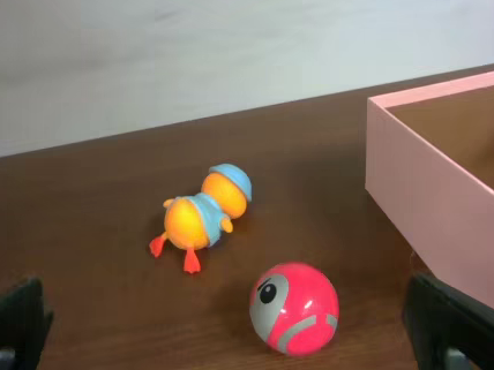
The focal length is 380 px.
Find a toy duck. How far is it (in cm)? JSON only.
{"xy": [199, 214], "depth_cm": 33.6}
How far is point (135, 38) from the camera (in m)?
0.562
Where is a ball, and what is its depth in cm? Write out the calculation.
Pixel: (293, 304)
Edge pixels: (251, 309), (338, 309)
Apparent span = 338 - 251 = 87 px
True span ~ 5.5 cm
Depth = focal length * true span / apparent span = 380 * 5.5 / 87 = 24.0 cm
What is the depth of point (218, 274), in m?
0.327
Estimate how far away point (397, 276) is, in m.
0.293
